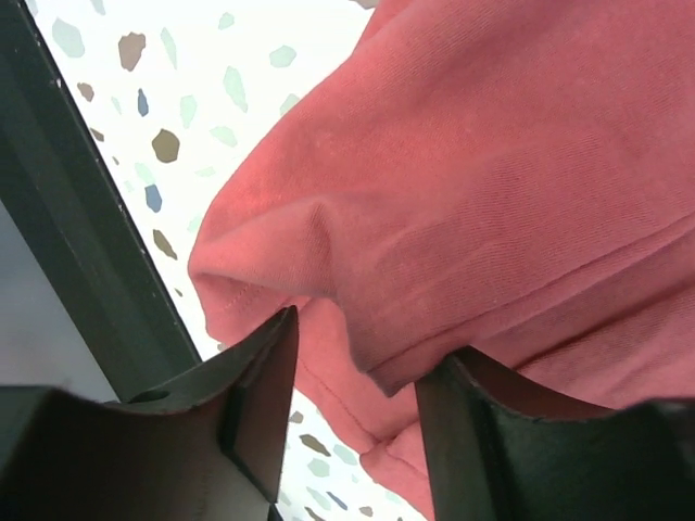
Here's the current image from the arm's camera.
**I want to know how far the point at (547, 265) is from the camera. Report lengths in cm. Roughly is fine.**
11 centimetres.

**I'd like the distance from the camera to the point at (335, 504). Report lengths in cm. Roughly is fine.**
26 centimetres.

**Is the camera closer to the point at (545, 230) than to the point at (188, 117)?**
Yes.

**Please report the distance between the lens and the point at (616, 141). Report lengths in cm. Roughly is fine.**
11 centimetres.

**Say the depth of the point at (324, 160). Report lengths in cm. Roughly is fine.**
12 centimetres.

